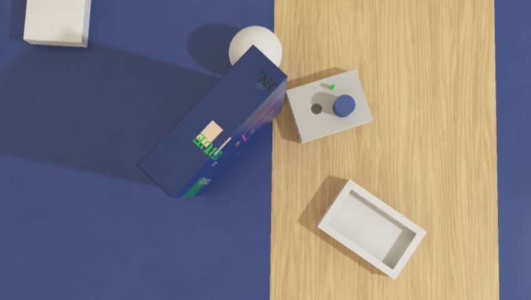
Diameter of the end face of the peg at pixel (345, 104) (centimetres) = 2.1
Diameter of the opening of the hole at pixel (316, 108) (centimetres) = 1.2
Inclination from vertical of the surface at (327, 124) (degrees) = 90
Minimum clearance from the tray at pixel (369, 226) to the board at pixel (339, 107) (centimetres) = 5.3
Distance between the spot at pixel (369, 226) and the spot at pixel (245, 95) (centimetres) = 24.3
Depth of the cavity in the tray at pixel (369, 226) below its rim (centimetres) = 1.2
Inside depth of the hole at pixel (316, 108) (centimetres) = 1.2
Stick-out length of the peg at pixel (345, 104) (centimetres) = 2.1
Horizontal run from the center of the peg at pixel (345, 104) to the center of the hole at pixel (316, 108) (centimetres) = 2.8
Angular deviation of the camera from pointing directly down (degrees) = 4
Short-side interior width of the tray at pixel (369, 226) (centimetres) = 4.6
